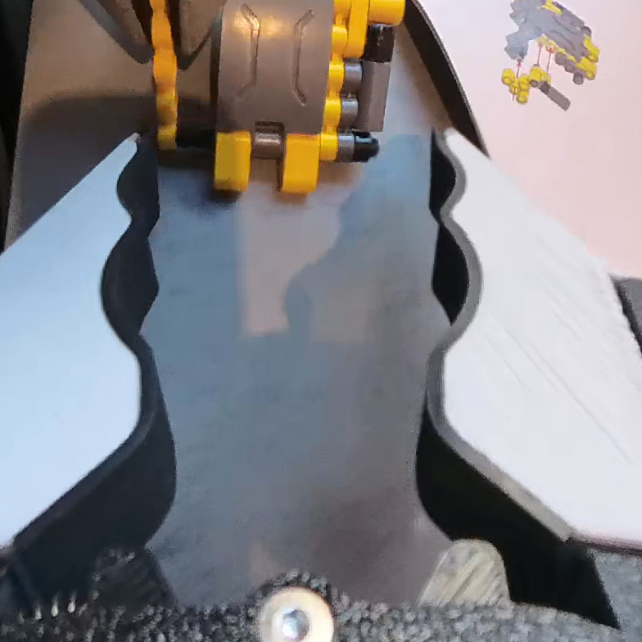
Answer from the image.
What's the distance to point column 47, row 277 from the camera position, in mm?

92

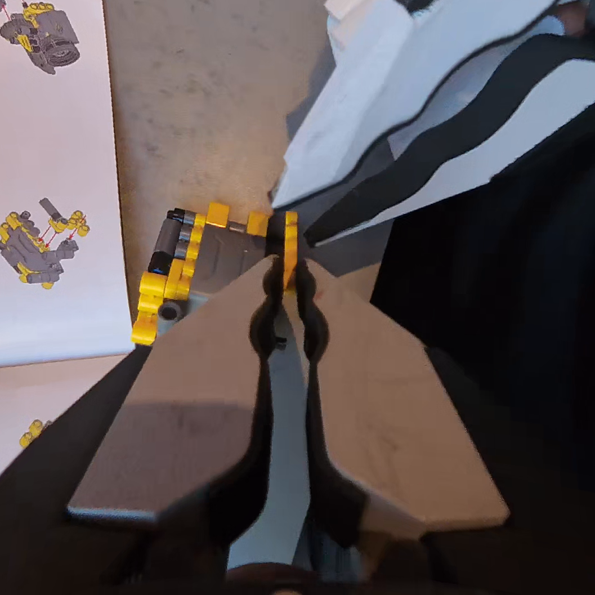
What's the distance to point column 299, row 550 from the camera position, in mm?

185

